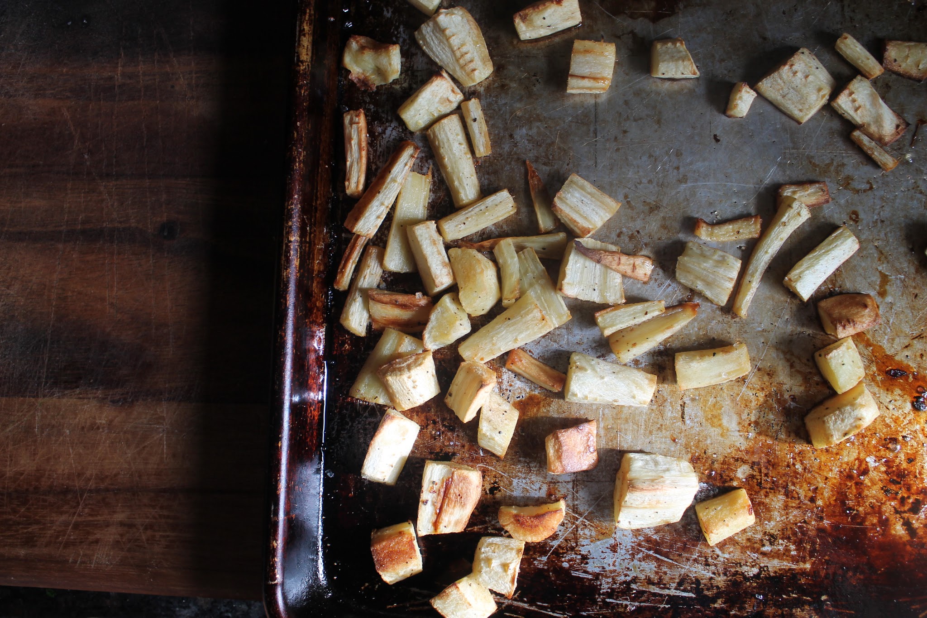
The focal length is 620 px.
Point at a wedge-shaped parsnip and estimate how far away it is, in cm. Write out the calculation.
Location: (768, 249)
Edge pixels: (734, 312), (796, 199)
Apparent size = sqrt((796 - 734)^2 + (312 - 199)^2) = 129 px
Real size ≈ 6.0 cm
Depth = focal length * real size / apparent size = 620 * 6.0 / 129 = 28.8 cm
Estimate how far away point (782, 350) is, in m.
0.29
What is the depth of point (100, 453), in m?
0.32
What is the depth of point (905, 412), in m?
0.28
